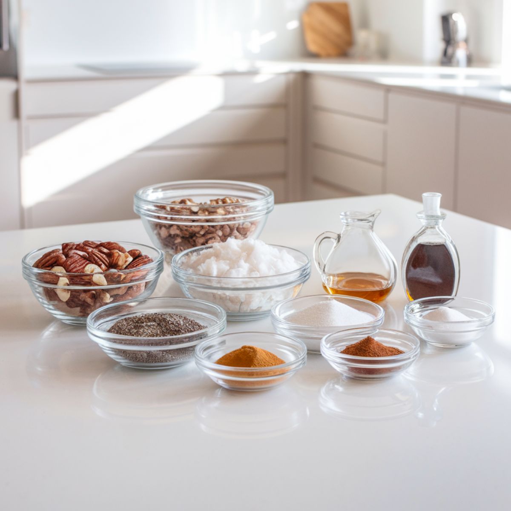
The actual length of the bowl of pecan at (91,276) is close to 13.5 centimeters.
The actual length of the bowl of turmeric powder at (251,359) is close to 9.7 centimeters.
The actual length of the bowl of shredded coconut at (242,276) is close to 13.8 centimeters.
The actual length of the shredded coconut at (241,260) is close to 11.8 centimeters.
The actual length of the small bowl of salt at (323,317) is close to 10.8 centimeters.
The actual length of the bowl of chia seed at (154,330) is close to 12.6 centimeters.
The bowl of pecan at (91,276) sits 113.4 centimeters from the camera.
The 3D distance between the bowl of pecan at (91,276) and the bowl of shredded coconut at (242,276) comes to 15.0 centimeters.
